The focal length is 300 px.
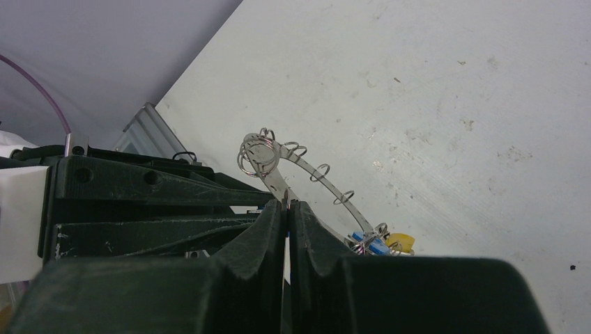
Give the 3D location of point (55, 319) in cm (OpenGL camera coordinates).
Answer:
(-2.4, -1.5, -3.0)

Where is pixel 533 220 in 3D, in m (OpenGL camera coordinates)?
(0.293, -0.066, -0.365)

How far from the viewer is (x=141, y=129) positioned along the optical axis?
0.677 m

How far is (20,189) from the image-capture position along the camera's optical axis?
0.142m

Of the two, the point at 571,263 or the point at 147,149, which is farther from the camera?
the point at 147,149

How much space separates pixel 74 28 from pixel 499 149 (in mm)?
681

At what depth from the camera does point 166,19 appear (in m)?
0.590

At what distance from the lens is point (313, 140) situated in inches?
19.94

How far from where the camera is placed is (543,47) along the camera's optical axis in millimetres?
403

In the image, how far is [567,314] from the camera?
0.334 meters

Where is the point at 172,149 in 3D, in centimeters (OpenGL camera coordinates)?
(-25.0, 3.4, -62.4)

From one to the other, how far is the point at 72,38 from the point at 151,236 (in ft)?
1.720

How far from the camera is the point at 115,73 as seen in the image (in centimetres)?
59.5

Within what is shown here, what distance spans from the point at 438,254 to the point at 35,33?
684 mm

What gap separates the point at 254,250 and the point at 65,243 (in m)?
0.120

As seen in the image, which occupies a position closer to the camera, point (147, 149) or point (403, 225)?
point (403, 225)

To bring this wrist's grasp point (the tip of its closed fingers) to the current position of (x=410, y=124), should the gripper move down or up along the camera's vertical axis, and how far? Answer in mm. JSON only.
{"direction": "up", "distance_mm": 80}

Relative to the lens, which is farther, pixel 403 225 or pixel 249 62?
pixel 249 62

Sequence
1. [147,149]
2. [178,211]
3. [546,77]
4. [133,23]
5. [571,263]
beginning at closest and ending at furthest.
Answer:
[178,211] → [571,263] → [546,77] → [133,23] → [147,149]

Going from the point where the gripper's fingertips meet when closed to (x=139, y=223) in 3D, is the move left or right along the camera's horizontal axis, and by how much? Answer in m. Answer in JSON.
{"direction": "left", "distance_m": 0.079}

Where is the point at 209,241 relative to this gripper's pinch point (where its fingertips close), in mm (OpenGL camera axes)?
(-44, -24, -21)

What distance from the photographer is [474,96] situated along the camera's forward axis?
424 mm

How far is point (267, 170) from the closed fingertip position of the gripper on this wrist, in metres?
0.046

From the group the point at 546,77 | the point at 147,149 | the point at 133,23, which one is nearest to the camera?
the point at 546,77

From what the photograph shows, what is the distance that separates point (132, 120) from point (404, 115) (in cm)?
59.0

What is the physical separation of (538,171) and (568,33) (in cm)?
19.2

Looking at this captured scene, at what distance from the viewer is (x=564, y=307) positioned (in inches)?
13.26
